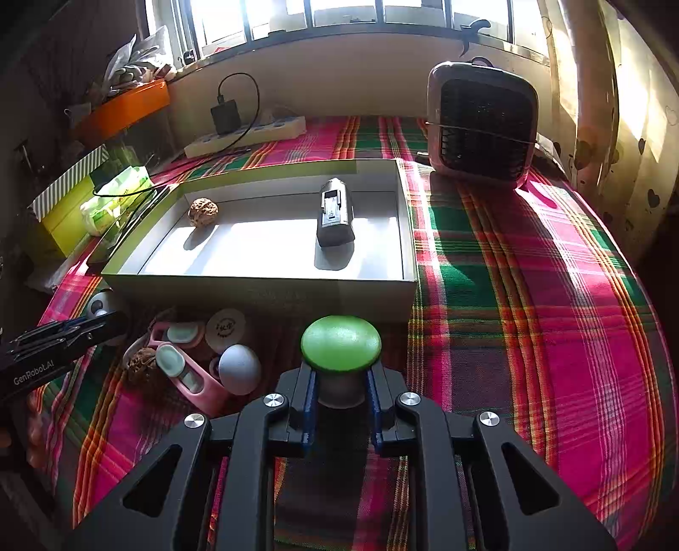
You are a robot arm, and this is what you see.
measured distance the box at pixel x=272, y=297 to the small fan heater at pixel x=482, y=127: 0.242m
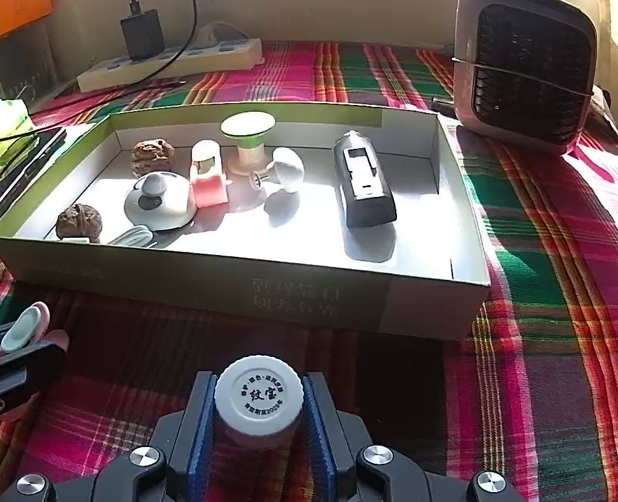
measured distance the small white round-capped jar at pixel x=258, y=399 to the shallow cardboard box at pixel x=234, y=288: 0.053m
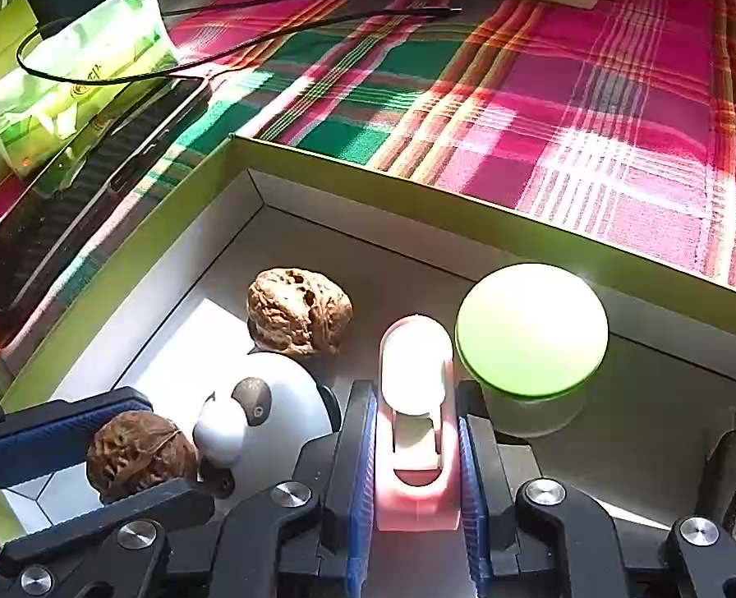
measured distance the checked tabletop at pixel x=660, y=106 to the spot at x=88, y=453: 0.246m
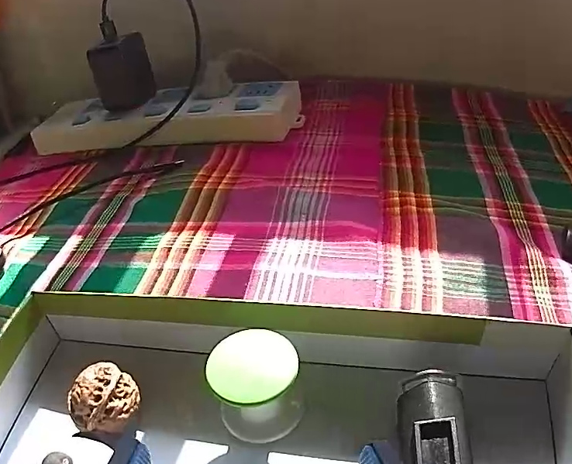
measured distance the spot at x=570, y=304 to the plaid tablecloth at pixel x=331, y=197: 0.156m
